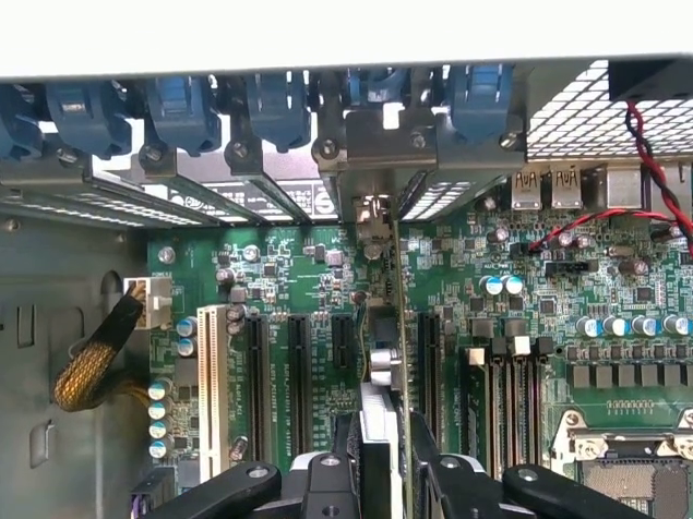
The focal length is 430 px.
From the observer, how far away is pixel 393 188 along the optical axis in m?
0.120

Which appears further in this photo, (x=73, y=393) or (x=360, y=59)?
(x=73, y=393)

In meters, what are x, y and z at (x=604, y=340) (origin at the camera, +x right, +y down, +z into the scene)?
(0.123, 0.039, 0.203)

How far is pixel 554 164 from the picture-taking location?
0.589 feet

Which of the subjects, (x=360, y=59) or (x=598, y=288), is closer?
(x=360, y=59)

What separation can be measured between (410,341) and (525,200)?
0.273 feet

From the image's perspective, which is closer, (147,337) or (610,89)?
(610,89)

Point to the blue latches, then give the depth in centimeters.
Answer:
(276, 107), 8.5 centimeters

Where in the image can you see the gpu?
(380, 363)

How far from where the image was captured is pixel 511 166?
0.322 ft

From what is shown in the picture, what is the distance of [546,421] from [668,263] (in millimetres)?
96

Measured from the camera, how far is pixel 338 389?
0.207m

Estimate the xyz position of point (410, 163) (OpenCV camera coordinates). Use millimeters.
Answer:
(15, -22, 98)

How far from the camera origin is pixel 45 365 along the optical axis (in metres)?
0.153

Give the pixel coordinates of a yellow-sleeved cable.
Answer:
[97, 359]

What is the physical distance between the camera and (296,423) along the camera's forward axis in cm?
20.6

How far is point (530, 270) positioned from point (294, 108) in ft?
0.522

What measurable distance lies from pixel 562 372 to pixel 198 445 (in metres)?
0.180

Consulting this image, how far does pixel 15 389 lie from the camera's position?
139 mm

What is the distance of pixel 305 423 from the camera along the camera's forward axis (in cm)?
20.6
